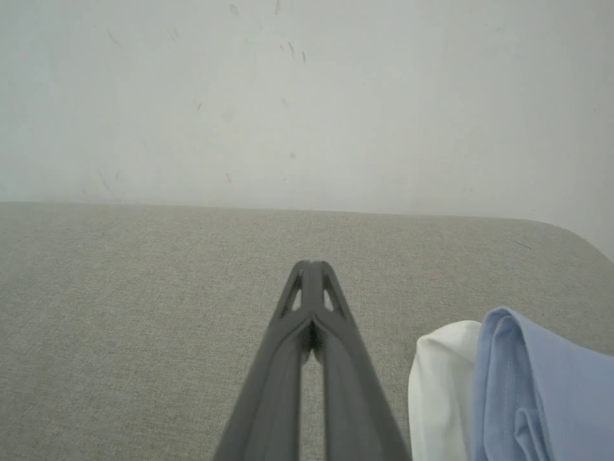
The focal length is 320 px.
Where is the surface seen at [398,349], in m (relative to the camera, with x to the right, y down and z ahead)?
(0.075, 0.098, 0.256)

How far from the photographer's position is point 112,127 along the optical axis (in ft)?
1.971

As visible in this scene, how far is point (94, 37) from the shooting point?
50.4cm

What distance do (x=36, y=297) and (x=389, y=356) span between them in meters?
0.336

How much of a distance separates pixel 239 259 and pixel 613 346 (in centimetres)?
36.5

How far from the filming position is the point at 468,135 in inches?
20.14

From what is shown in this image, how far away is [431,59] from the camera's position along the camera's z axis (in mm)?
454

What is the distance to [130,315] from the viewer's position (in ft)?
0.938

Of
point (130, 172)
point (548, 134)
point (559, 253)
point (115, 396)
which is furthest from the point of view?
point (130, 172)

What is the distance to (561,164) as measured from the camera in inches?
20.32

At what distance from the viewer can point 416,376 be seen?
9.14 inches

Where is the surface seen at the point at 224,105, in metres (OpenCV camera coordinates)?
(-0.142, -0.213, 0.542)

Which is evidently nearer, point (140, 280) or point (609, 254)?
point (140, 280)

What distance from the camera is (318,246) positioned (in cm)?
38.2

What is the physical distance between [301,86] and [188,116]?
0.700 ft

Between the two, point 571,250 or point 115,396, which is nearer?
point 115,396

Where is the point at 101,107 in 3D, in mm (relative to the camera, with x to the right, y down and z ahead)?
(-379, -227, 578)

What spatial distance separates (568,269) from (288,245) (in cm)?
33.5

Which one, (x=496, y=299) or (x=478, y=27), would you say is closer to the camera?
(x=496, y=299)

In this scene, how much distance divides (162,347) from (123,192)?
54.7 centimetres

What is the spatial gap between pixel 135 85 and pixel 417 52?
0.467 m

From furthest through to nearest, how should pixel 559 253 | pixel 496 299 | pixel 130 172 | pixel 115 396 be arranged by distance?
pixel 130 172, pixel 559 253, pixel 496 299, pixel 115 396

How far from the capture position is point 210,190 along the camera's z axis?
64.9cm
